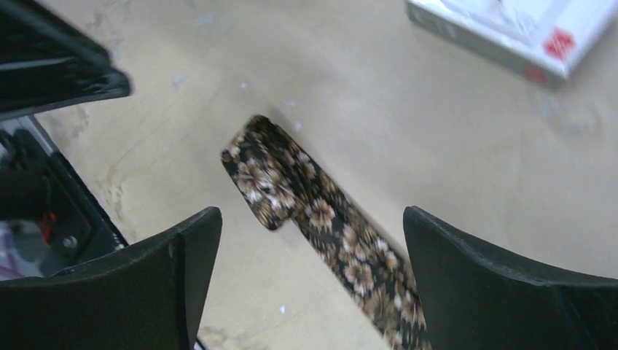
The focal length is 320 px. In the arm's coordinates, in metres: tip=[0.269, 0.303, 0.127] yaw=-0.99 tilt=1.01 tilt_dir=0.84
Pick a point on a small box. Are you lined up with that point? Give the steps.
Small box: at (535, 36)
Where the gripper would land if lowered vertically: (367, 207)
Gap right in the image ≈ 0.112 m
Gap up in the image ≈ 0.102 m
Image right, in the arm's axes = (cos(yaw), sin(yaw)) = (cos(-0.99), sin(-0.99)) = (0.549, -0.836)
Image up, in the arm's axes = (-sin(yaw), cos(yaw)) = (0.836, 0.549)
Move = gap right * image right + gap up * image up = 0.112 * (0.549, -0.836) + 0.102 * (0.836, 0.549) = (0.147, -0.038) m
Goal = tip + move = (0.269, 0.303) + (0.147, -0.038) = (0.416, 0.265) m
Distance to move = sqrt(0.147^2 + (-0.038)^2) = 0.152 m
Lined up (within 0.02 m)? 0.152 >= 0.02, so no
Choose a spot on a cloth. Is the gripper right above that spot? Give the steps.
Cloth: at (288, 189)
Where the gripper would land if lowered vertically: (367, 207)
Gap right in the image ≈ -0.049 m
Gap up in the image ≈ 0.013 m
Image right, in the arm's axes = (cos(yaw), sin(yaw)) = (cos(-0.99), sin(-0.99)) = (0.549, -0.836)
Image up, in the arm's axes = (-sin(yaw), cos(yaw)) = (0.836, 0.549)
Move = gap right * image right + gap up * image up = -0.049 * (0.549, -0.836) + 0.013 * (0.836, 0.549) = (-0.016, 0.048) m
Goal = tip + move = (0.269, 0.303) + (-0.016, 0.048) = (0.253, 0.351) m
Distance to move = sqrt((-0.016)^2 + 0.048^2) = 0.051 m
Lined up (within 0.02 m)? 0.051 >= 0.02, so no
